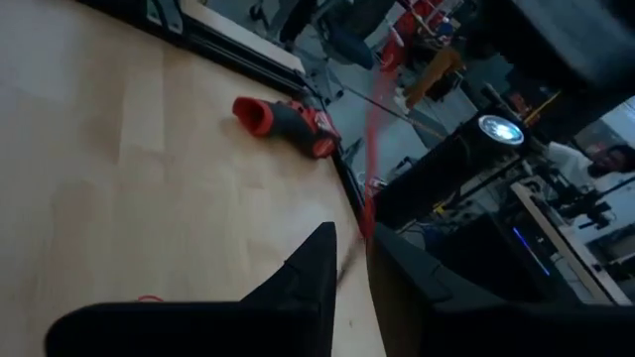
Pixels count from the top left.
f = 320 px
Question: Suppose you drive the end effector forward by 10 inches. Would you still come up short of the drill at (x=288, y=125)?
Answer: Yes.

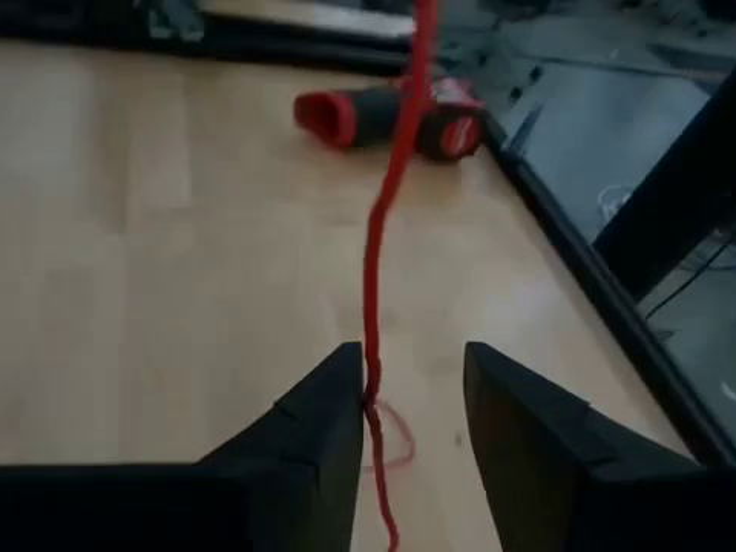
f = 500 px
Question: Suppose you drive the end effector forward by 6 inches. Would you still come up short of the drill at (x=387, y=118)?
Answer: Yes.

